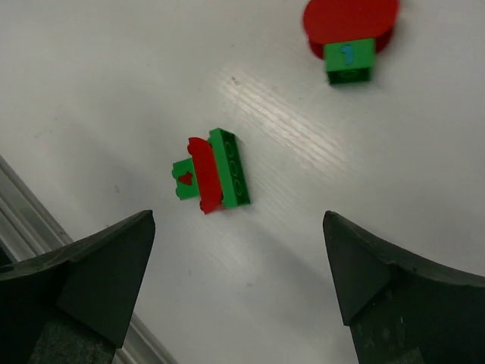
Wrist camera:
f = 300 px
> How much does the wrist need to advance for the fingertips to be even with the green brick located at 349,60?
0.108 m
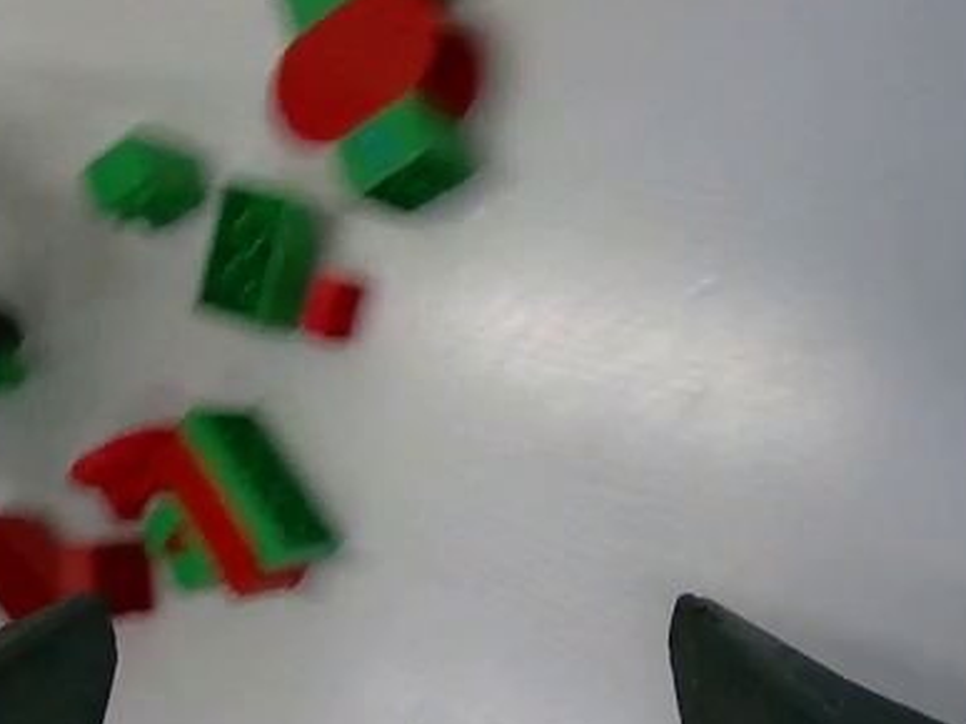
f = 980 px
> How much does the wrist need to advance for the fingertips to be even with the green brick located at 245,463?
0.148 m
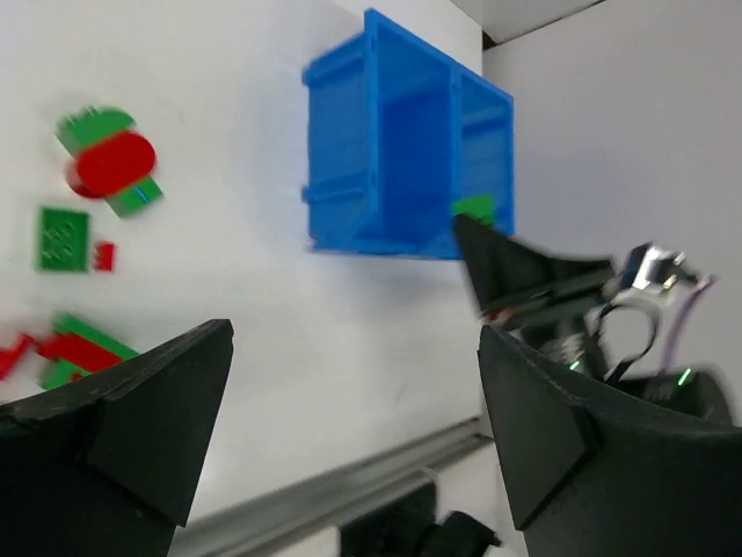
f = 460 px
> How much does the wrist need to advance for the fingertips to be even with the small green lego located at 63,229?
0.160 m
